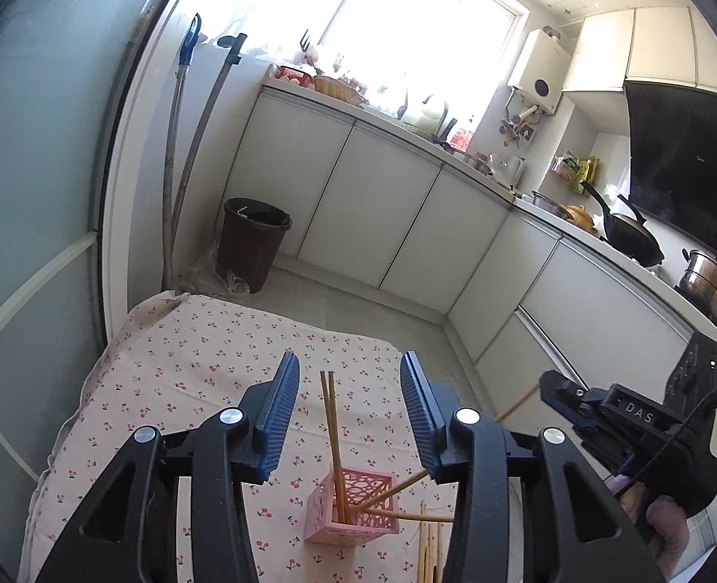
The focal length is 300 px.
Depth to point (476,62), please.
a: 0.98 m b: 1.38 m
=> b
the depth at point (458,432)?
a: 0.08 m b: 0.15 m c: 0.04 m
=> a
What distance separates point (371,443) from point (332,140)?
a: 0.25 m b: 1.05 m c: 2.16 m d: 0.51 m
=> b
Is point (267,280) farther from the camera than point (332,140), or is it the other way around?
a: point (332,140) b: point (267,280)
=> b
